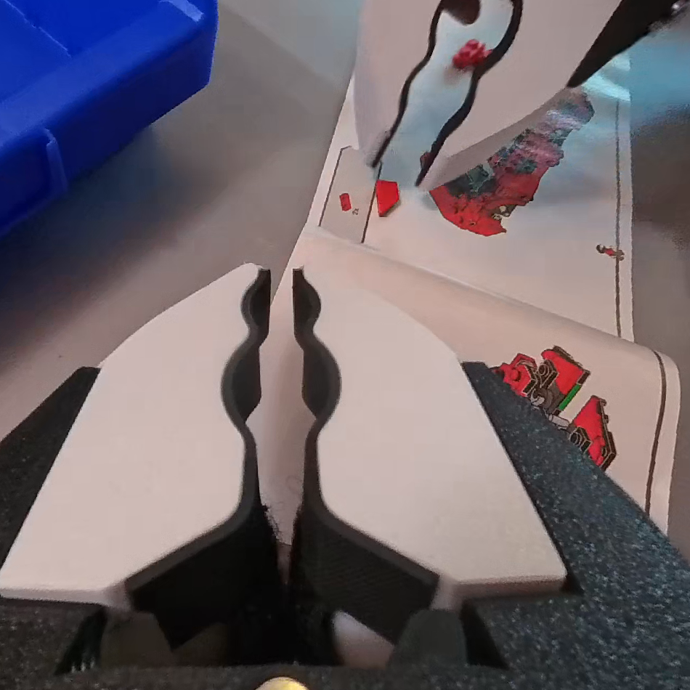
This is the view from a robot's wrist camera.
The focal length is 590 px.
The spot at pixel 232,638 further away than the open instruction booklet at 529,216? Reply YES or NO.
NO
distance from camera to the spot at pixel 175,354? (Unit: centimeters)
9.6 cm
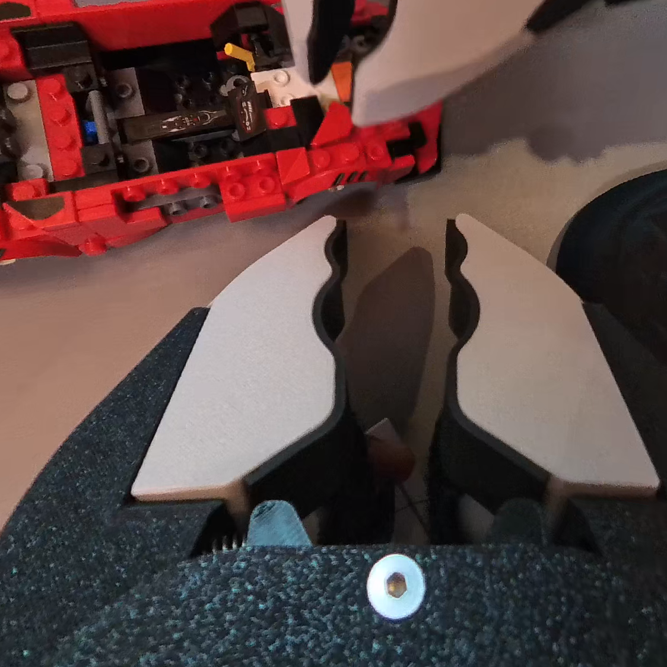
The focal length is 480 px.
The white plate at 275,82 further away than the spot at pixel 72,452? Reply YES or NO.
YES
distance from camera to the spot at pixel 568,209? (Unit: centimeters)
15.5 cm
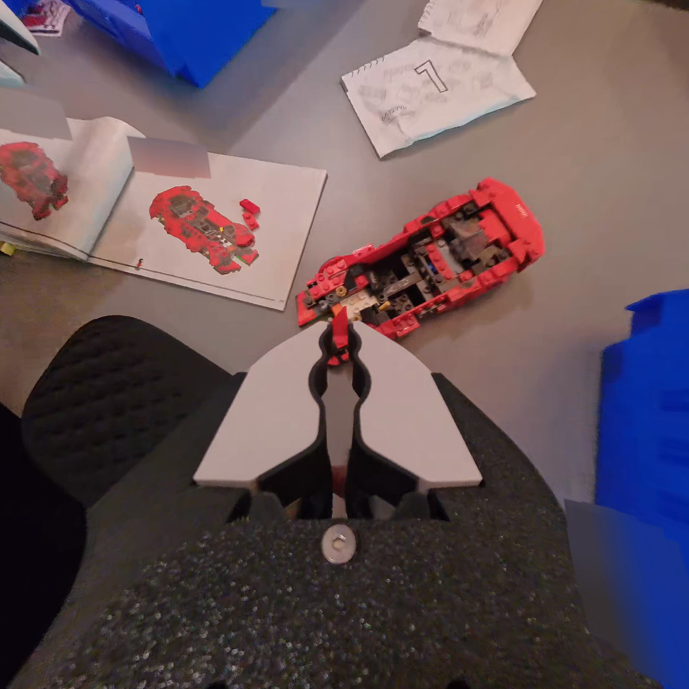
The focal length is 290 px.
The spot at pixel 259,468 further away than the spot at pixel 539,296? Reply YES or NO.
NO
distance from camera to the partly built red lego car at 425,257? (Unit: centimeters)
20.6 cm
